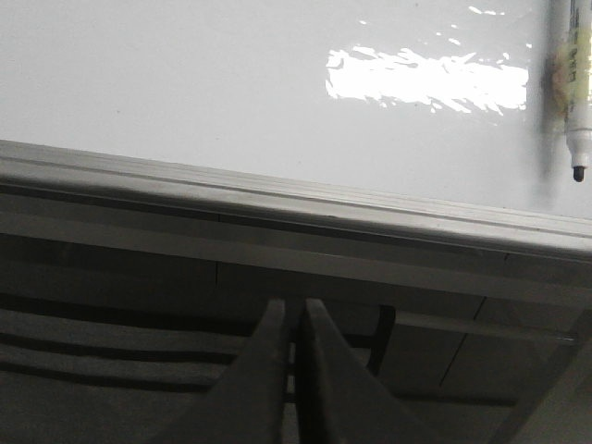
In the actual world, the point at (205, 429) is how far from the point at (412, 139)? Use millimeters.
210 mm

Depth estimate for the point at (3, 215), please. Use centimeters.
24.3 cm

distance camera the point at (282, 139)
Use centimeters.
24.6 cm

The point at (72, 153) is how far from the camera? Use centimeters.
23.7 cm

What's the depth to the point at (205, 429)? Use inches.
2.5 in

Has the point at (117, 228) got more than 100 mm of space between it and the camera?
yes

